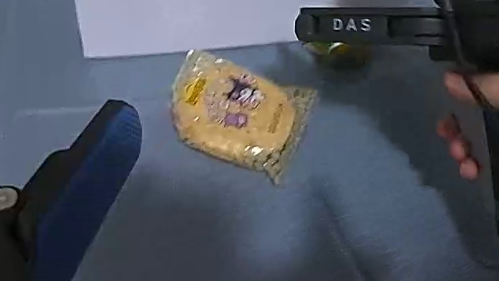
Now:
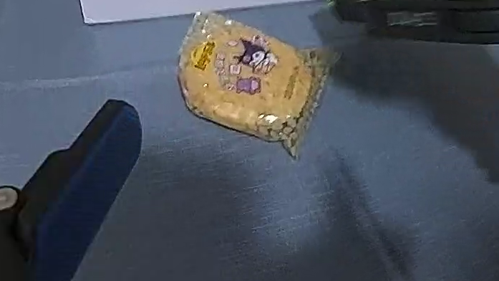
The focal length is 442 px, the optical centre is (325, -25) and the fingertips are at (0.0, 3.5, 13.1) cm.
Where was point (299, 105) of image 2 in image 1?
[283, 139]
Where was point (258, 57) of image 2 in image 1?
[245, 94]
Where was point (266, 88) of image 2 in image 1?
[252, 122]
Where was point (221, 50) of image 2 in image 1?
[211, 87]
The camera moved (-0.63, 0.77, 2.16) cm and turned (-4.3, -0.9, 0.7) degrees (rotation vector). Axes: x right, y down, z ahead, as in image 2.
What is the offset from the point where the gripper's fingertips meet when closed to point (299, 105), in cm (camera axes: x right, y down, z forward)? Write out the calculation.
Match in image 1: (283, 139)
Lens distortion: small
Without the rotation = (283, 139) rotated by (4.3, 0.9, -0.7) degrees = (293, 102)
Shift in x = 293 - 299 = -6 px, too small to triangulate
Depth by eye ~ 24.6 cm
Right of the camera ~ -1.5 cm
Down from the camera ~ 7.5 cm
Offset = (right, down, depth) - fingertips = (-1.5, 7.5, 24.6) - (0.0, 3.5, 13.1) = (-1.5, 4.0, 11.5) cm
Would the fingertips close on that exact spot? no
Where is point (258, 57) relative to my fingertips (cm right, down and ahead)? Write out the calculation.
Match in image 1: (245, 94)
Lens distortion: small
Without the rotation = (245, 94) rotated by (4.3, 0.9, -0.7) degrees = (255, 60)
Shift in x = 255 - 258 = -3 px, too small to triangulate
Depth by eye ~ 26.6 cm
Right of the camera ~ -4.2 cm
Down from the camera ~ 5.0 cm
Offset = (right, down, depth) - fingertips = (-4.2, 5.0, 26.6) - (0.0, 3.5, 13.1) = (-4.2, 1.5, 13.5) cm
Would the fingertips close on that exact spot? no
